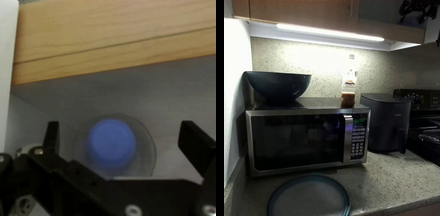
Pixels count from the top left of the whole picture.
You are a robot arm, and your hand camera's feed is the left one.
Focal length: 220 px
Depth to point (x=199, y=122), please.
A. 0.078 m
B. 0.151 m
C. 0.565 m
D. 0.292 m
D
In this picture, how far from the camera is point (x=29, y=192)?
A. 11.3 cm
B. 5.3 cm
A
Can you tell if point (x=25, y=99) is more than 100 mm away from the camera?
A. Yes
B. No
A
